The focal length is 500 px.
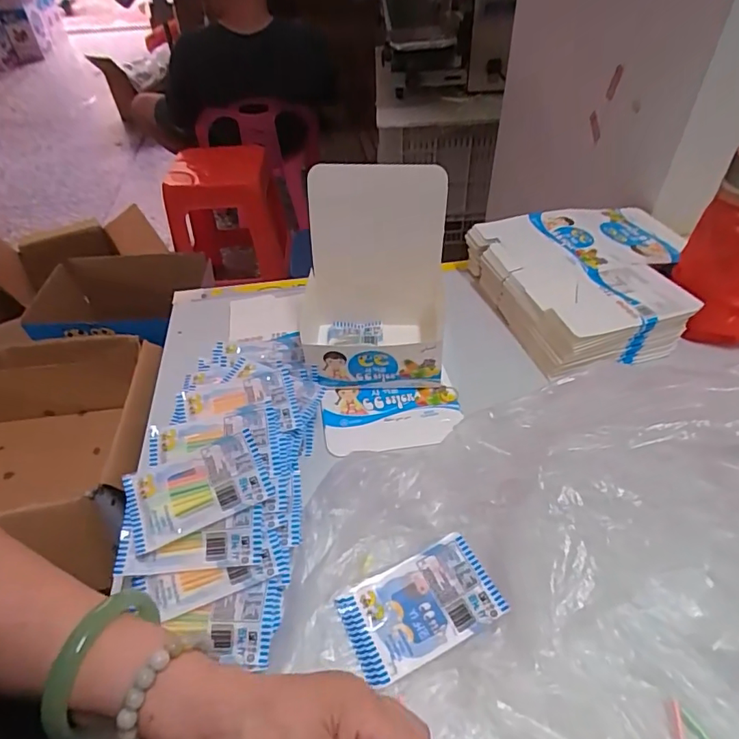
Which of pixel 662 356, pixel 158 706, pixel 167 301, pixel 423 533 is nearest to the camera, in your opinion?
pixel 158 706

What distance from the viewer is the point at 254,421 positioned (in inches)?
16.70

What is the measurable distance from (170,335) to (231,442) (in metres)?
0.352

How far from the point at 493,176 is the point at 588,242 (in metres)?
0.935

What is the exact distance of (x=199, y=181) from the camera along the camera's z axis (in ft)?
4.737

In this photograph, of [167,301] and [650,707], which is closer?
[650,707]

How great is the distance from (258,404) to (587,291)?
37.8cm

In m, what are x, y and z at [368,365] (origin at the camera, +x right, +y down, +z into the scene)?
(-0.001, -0.004, 0.508)

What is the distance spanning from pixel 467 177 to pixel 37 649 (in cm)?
147.3

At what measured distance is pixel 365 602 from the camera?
377 millimetres

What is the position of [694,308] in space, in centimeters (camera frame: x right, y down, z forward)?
(34.0, -6.4, 52.2)

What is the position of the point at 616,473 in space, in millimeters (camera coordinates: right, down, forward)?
(185, 78, 374)

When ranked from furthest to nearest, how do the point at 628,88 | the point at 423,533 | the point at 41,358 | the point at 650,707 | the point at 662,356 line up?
the point at 628,88
the point at 41,358
the point at 662,356
the point at 423,533
the point at 650,707

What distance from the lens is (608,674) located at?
0.341 m

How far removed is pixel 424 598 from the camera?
37.8 centimetres

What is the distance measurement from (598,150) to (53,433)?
1482mm

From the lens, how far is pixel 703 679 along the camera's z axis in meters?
0.334

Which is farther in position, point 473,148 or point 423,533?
point 473,148

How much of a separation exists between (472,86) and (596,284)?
1.034m

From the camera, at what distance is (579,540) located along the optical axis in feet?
1.133

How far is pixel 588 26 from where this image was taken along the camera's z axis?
1.133 metres

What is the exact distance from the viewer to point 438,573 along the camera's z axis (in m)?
0.389

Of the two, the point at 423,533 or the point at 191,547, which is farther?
the point at 423,533
